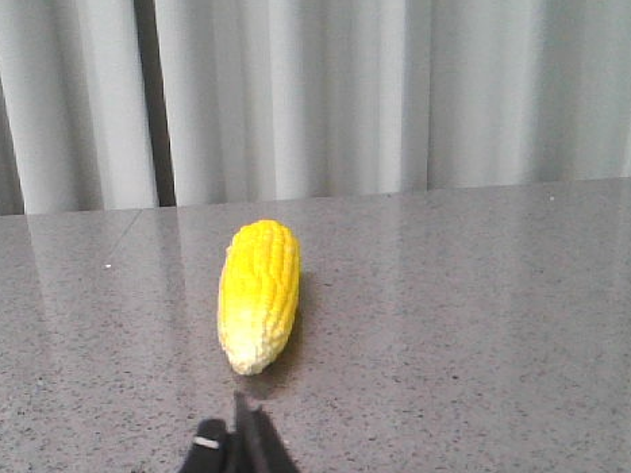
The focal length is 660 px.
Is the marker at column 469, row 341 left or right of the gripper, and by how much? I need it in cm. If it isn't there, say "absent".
absent

Locate the corn and estimate the distance from the camera (cm). If it isn't there, say "absent".
column 260, row 293, 36.7 centimeters

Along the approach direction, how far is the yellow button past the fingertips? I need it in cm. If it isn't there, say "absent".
absent

